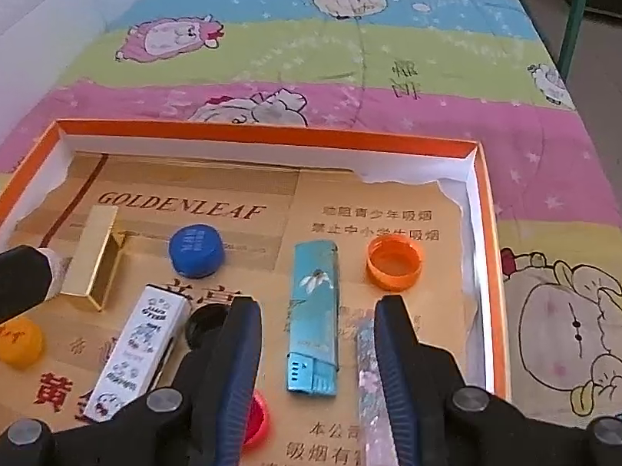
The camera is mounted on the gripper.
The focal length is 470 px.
> The round translucent orange plastic cap at pixel 392,259 doesn't move, so does the cartoon-printed cloth at pixel 426,47 have to travel farther from the camera or closer to the camera to get to it?
closer
> Is the blue cap at pixel 196,249 less than 60 mm in width? True or false?
true
> In this photo, which way must the cartoon-printed cloth at pixel 426,47 travel vertically to reach the blue cap at pixel 196,249: up or down?
down
> Relative to where the blue cap at pixel 196,249 is, is the cartoon-printed cloth at pixel 426,47 farther from the lens or closer to it?
farther
> In relation to the cartoon-printed cloth at pixel 426,47, is the blue cap at pixel 196,249 right or left in the image?
left
